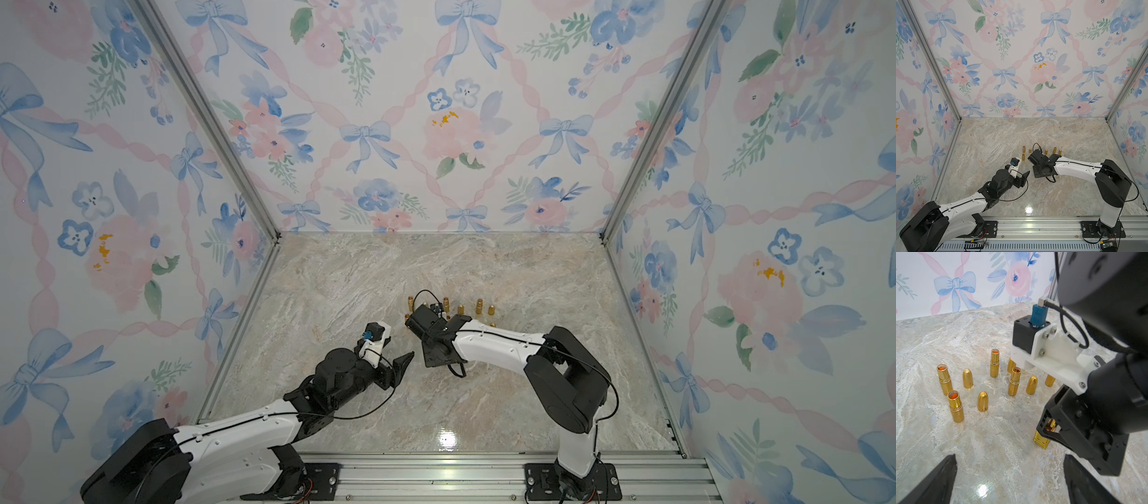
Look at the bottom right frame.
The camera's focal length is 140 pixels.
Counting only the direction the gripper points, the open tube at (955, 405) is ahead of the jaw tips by 11 centimetres.
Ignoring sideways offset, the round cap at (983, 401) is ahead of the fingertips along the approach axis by 14 centimetres.
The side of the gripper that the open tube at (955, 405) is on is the left.
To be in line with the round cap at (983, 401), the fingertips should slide 5 centimetres left.
